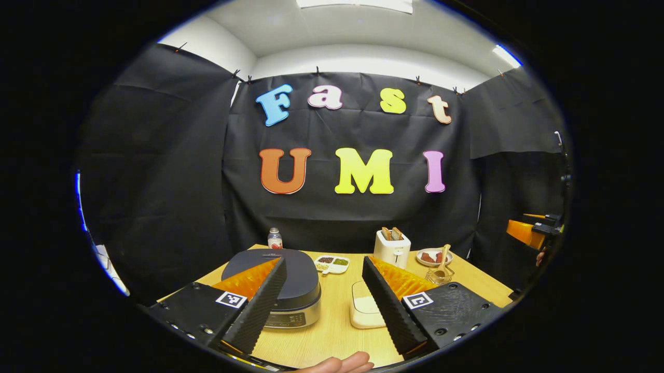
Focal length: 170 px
the surface at 438,262 camera range: 22.5 inches
farther target (the bottle at 274,239, the shut rice cooker at 300,282): the bottle
dist the surface at 315,114 to the bottle at 274,239: 32.9 inches
lens-to-surface at 322,168 distance: 36.6 inches
depth at the surface at 315,114: 36.7 inches
depth of the surface at 434,105: 35.4 inches
the surface at 354,91 depth (from camera): 36.3 inches
estimated depth of the surface at 199,249: 25.9 inches
